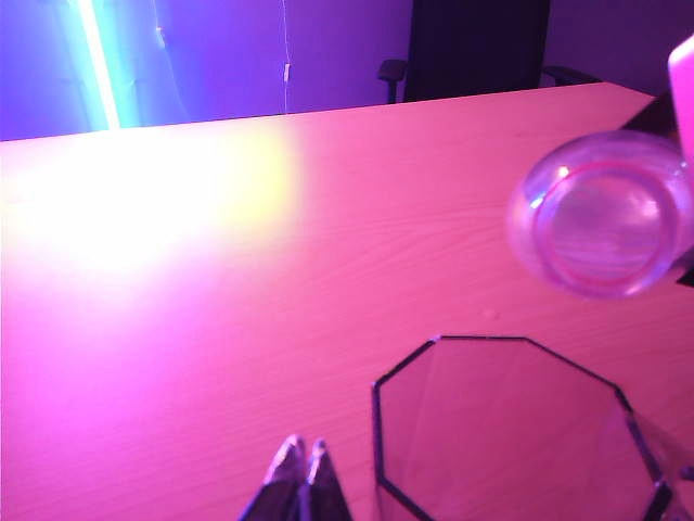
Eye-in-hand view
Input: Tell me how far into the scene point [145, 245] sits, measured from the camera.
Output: 40.9 centimetres
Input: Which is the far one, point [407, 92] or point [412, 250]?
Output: Point [407, 92]
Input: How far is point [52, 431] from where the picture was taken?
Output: 25.7 centimetres
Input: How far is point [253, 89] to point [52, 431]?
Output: 172.4 centimetres
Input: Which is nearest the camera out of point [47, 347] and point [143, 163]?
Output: Point [47, 347]
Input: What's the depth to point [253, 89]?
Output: 180.8 centimetres
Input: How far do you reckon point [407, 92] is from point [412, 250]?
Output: 147.3 centimetres
